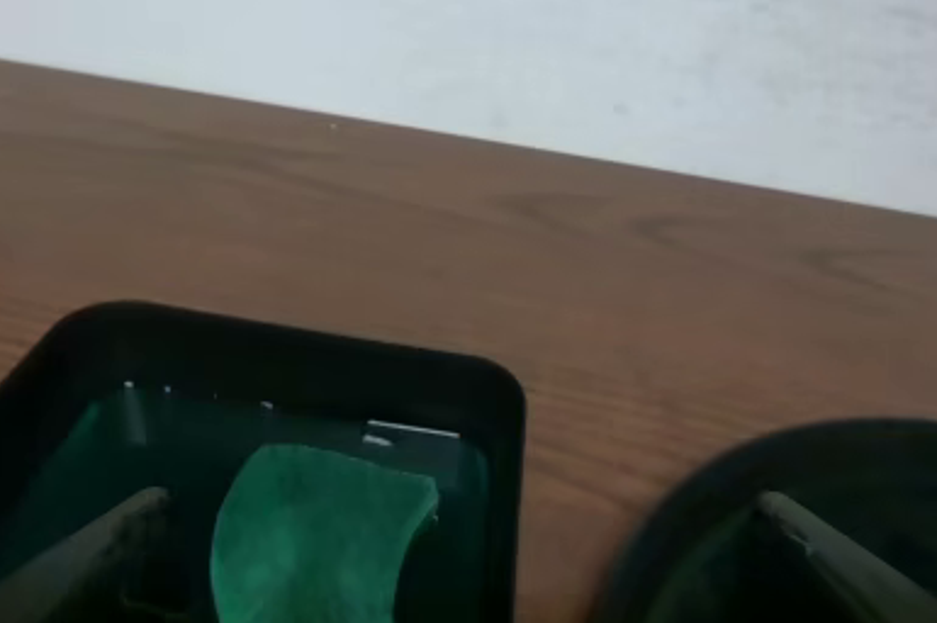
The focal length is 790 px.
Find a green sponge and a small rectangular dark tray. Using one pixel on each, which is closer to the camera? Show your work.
Green sponge: pixel (324, 512), depth ≈ 26.8 cm
Small rectangular dark tray: pixel (152, 390), depth ≈ 34.5 cm
Compare the depths: 26.8 < 34.5
Closer: green sponge
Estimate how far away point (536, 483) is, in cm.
32.6
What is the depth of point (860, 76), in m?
0.565
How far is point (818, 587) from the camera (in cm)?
7.7
